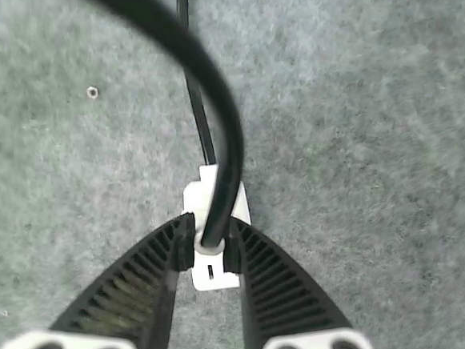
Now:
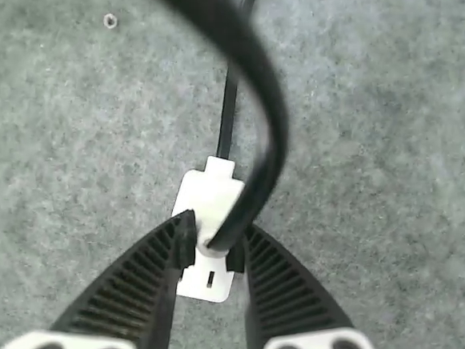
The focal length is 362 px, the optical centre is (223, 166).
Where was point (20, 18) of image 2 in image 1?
[25, 112]
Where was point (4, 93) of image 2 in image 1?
[31, 175]
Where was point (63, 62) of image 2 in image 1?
[67, 137]
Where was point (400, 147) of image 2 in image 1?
[375, 118]
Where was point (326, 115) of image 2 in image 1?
[297, 112]
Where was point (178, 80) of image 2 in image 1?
[159, 122]
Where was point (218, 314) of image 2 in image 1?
hidden
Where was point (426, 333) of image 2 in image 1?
[457, 280]
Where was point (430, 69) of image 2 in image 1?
[380, 40]
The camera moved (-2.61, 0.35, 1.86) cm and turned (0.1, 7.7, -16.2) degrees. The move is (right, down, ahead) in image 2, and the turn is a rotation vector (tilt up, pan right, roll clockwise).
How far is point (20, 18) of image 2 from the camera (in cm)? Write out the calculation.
In image 1: (25, 112)
Lens distortion: small
Without the rotation = (25, 112) rotated by (-0.1, -7.7, 16.2) degrees = (-17, 43)
Shift in x = -17 - 20 = -37 px
Pixels from centre = -17 - 223 = -240 px
Depth = (focal length * move right - pixels from centre * move ahead) / shift = (362 * (-2.61) - (-240) * 1.86) / (-37) = (-944.82 - (-446.4)) / (-37) = -498.42 / (-37) = 13.5 cm
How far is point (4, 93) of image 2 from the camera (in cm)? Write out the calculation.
In image 1: (31, 175)
Lens distortion: small
Without the rotation = (31, 175) rotated by (-0.1, -7.7, 16.2) degrees = (-30, 111)
Shift in x = -30 - 4 = -34 px
Pixels from centre = -30 - 223 = -253 px
Depth = (focal length * move right - pixels from centre * move ahead) / shift = (362 * (-2.61) - (-253) * 1.86) / (-34) = (-944.82 - (-470.58)) / (-34) = -474.24 / (-34) = 13.9 cm
